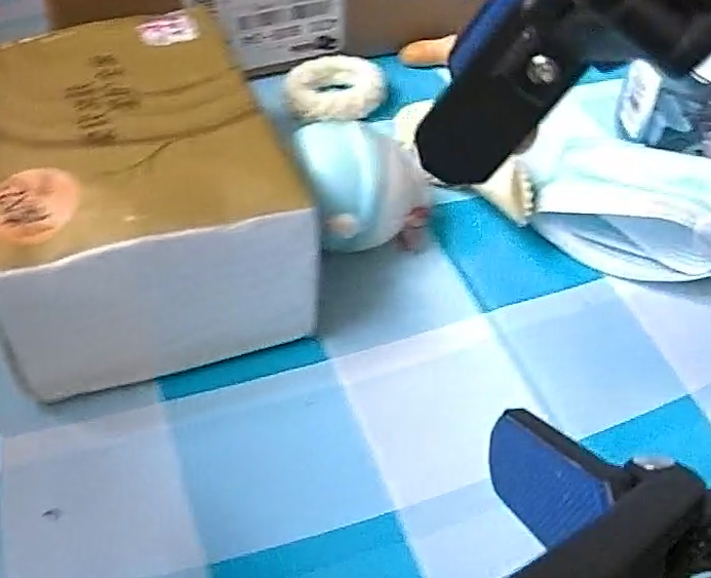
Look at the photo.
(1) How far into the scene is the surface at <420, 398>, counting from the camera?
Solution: 0.240 m.
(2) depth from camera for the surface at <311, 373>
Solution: 0.244 m.
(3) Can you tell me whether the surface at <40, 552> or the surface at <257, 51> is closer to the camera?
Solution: The surface at <40, 552>.
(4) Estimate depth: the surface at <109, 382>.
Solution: 0.228 m.
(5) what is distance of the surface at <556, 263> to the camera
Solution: 0.283 m.
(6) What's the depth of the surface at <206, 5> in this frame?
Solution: 0.313 m.
